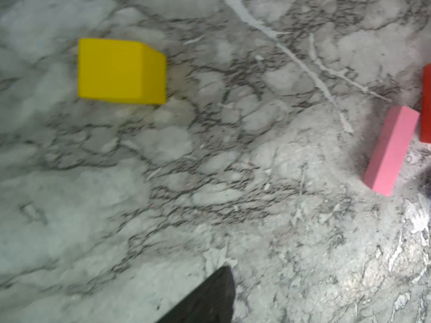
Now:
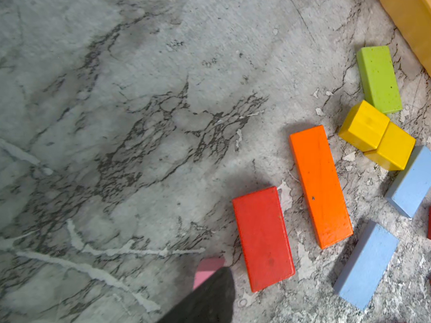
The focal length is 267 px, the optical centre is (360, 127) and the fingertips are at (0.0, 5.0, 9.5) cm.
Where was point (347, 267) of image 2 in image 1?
out of view
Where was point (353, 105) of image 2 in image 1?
out of view
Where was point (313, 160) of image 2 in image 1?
out of view
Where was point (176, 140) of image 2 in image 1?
[392, 0]
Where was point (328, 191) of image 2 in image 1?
out of view
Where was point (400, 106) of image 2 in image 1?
out of view
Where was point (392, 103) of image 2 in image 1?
out of view
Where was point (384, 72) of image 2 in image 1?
out of view
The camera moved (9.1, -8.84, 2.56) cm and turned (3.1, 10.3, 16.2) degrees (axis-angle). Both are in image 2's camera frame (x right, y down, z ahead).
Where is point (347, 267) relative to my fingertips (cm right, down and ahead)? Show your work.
Match in image 1: out of view, so can't triangulate
Depth by eye ≈ 21.3 cm
Right of the camera ≈ -1.0 cm
Down from the camera ≈ 10.4 cm
Offset = (right, down, depth) - fingertips = (-1.0, 10.4, 21.3) - (0.0, 5.0, 9.5) = (-1.0, 5.4, 11.8) cm
Would the fingertips close on that exact spot? no
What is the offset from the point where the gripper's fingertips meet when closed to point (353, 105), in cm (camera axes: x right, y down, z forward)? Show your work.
Match in image 1: out of view, so can't triangulate
Depth by eye ≈ 24.3 cm
Right of the camera = (x - centre x) × depth / focal length = (353 - 360) × 24.3 / 267 = -0.6 cm
Down from the camera = (y - centre y) × depth / focal length = (105 - 127) × 24.3 / 267 = -2.0 cm
Offset = (right, down, depth) - fingertips = (-0.6, -2.0, 24.3) - (0.0, 5.0, 9.5) = (-0.6, -7.0, 14.8) cm
Would the fingertips close on that exact spot? no
